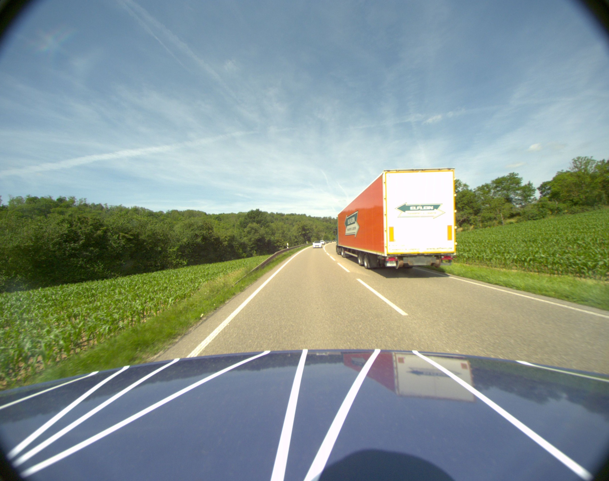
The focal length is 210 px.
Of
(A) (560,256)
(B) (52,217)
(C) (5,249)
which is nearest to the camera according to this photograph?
(A) (560,256)

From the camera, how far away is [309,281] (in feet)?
28.8

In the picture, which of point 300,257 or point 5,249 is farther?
point 5,249

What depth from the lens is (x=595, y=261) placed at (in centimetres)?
862

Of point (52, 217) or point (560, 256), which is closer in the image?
point (560, 256)

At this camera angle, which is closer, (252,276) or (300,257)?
(252,276)

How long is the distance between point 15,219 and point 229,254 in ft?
98.4

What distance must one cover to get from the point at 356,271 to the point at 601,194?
79.4 m

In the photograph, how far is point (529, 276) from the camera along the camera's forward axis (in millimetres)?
8607

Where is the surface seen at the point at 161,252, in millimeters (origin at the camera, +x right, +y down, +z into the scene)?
(-25056, 1610, 37170)

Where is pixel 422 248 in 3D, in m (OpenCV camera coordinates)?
(3.34, 0.15, 6.10)

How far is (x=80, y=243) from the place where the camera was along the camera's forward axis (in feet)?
94.3

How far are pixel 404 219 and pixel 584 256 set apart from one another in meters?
12.0

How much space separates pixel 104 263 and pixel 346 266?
34.4 metres

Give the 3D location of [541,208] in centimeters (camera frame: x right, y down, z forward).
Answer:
(5970, -874, 5406)

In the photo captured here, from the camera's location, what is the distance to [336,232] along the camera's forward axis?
73.7ft

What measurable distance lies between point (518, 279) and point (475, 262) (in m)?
3.95

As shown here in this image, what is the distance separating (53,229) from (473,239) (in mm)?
38364

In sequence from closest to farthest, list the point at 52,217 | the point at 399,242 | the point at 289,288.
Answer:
the point at 399,242, the point at 289,288, the point at 52,217

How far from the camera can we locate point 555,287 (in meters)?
6.74

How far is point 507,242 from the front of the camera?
2004cm

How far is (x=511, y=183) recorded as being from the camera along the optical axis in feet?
221

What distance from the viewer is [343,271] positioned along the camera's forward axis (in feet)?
36.6
